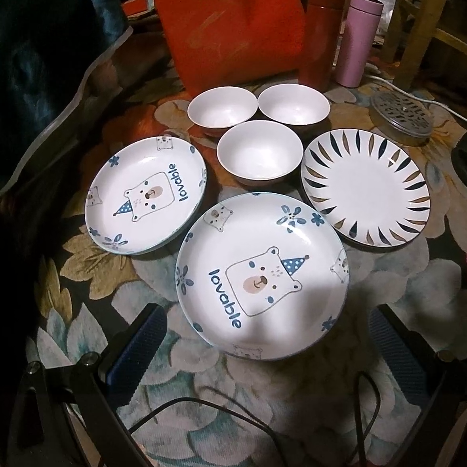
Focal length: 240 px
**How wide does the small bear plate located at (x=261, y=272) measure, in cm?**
18.5 cm

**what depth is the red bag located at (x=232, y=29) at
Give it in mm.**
293 mm

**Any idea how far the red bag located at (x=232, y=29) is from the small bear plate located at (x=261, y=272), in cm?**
39.1 cm

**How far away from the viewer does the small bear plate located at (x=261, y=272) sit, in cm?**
27.8 cm

